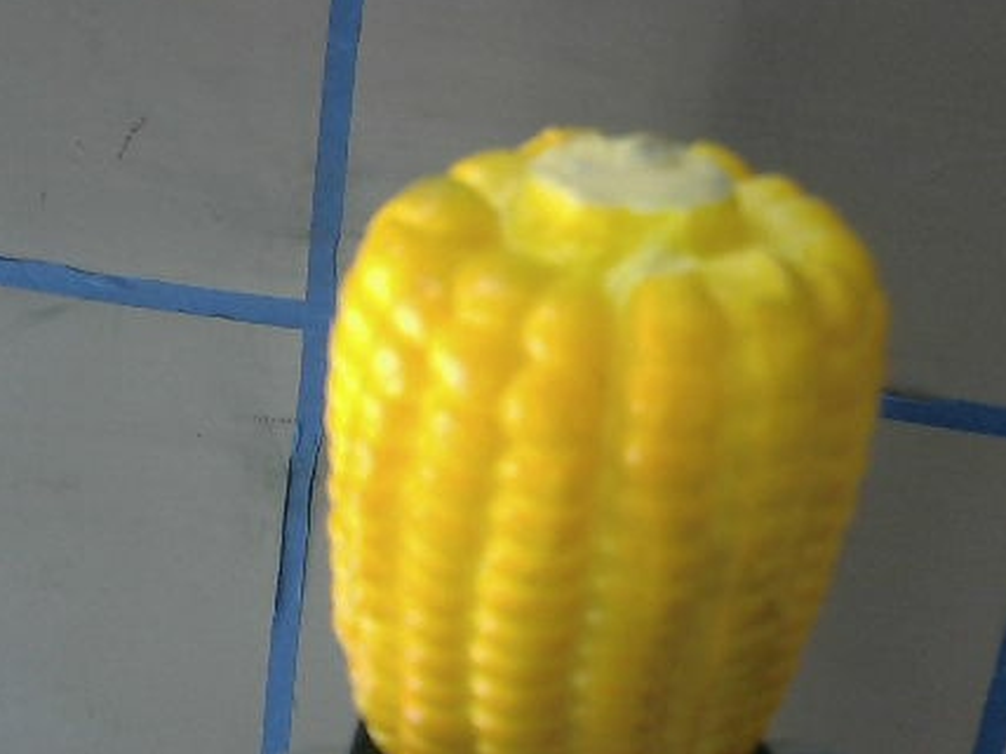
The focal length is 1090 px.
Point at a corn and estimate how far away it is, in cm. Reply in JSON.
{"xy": [612, 341], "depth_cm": 8.8}
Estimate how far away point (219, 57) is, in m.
0.353
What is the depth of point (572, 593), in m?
0.092
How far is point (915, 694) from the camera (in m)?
0.358
